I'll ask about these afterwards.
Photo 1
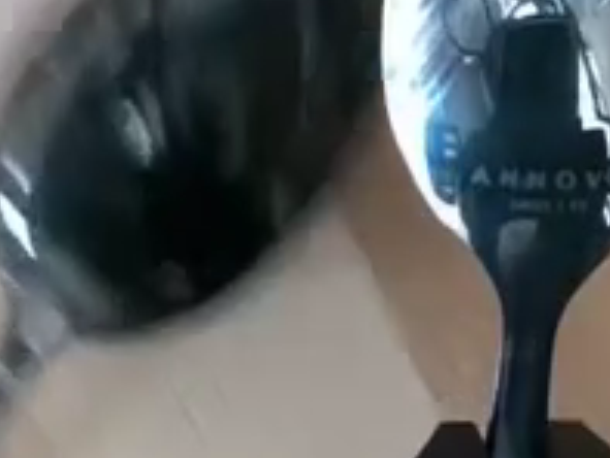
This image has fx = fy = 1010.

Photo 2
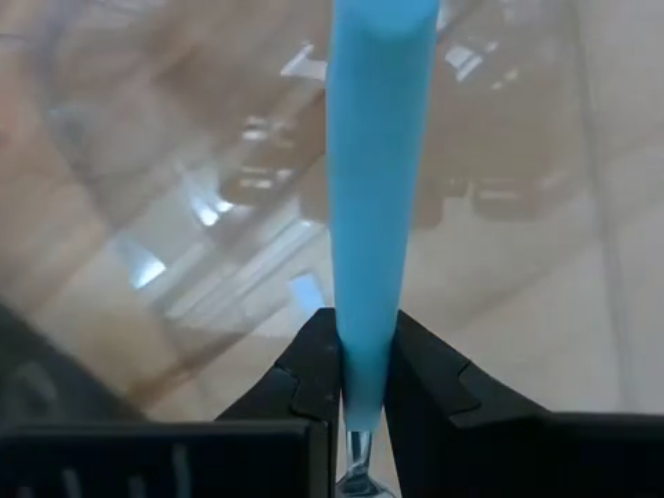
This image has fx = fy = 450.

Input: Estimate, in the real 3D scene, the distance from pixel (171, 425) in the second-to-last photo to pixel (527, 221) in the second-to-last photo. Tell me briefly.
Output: The distance is about 8.0 centimetres.
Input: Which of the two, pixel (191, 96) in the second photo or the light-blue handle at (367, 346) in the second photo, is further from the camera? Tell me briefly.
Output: Pixel (191, 96) in the second photo is further away.
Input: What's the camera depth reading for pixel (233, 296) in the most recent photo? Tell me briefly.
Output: Roughly 15.9 centimetres from the viewpoint.
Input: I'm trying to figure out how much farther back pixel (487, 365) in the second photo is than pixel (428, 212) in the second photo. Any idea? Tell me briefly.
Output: 2.4 centimetres behind.
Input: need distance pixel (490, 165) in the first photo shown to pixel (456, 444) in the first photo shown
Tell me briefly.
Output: I get 2.7 centimetres.
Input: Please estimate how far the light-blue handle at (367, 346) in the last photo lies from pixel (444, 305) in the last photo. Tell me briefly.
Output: Roughly 7.7 centimetres in a straight line.
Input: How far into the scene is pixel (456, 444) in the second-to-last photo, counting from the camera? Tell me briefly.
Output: 9.7 centimetres from the camera.
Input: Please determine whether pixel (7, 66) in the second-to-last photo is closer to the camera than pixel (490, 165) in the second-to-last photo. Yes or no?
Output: No
